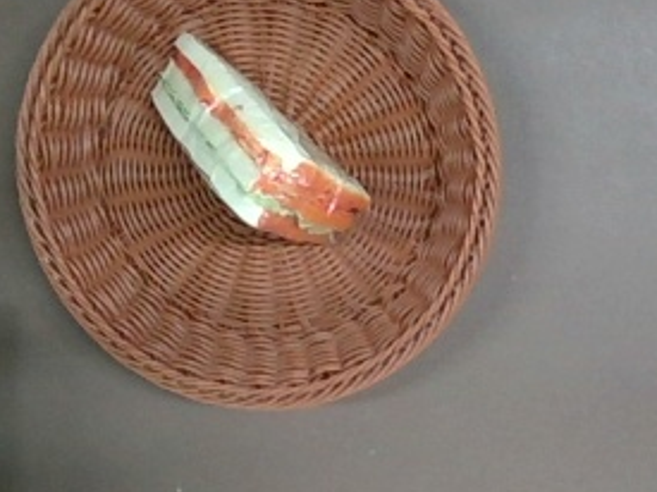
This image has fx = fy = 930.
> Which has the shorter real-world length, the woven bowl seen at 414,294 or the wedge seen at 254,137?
wedge
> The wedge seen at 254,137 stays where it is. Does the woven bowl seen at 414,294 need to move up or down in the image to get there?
up
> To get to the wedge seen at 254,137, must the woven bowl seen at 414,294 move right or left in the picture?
left
